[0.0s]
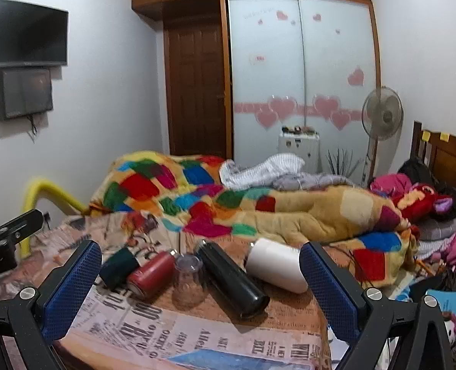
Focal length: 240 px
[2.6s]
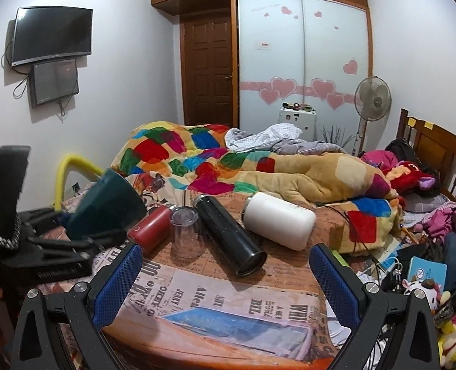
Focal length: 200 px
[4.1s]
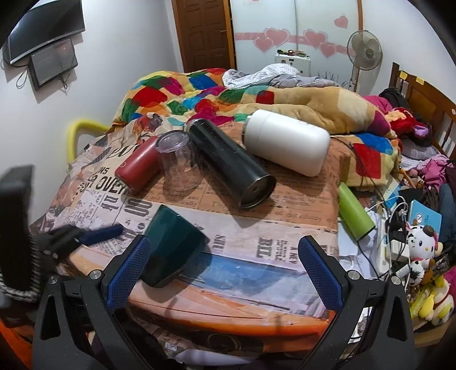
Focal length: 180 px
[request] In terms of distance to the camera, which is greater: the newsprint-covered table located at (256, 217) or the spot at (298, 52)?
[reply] the spot at (298, 52)
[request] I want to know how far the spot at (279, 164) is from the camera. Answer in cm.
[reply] 29.8 centimeters
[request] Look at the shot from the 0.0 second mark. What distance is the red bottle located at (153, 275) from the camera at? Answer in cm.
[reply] 41.9 centimeters
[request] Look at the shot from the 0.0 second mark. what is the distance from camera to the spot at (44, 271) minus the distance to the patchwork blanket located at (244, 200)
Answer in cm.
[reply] -47.0 centimeters
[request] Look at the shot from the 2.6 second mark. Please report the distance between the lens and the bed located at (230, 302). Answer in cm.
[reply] 28.4 centimeters
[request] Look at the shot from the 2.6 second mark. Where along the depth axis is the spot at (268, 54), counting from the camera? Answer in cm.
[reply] 174.3 centimeters
